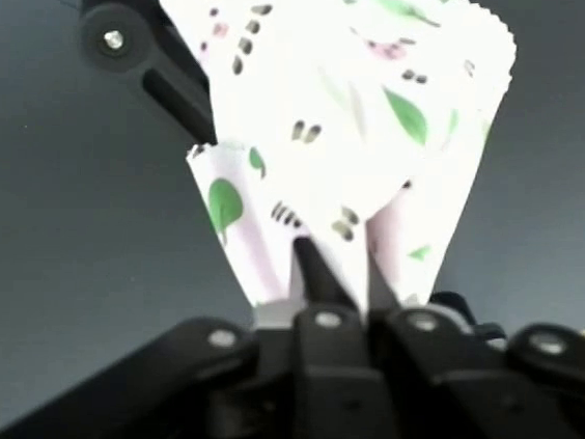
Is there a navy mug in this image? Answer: no
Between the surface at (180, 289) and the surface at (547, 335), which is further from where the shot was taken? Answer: The surface at (180, 289) is more distant.
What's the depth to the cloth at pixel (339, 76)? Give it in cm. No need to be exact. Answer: Roughly 17 cm from the viewpoint.
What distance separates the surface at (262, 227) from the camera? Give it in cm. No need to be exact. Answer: I'd say 18 cm.
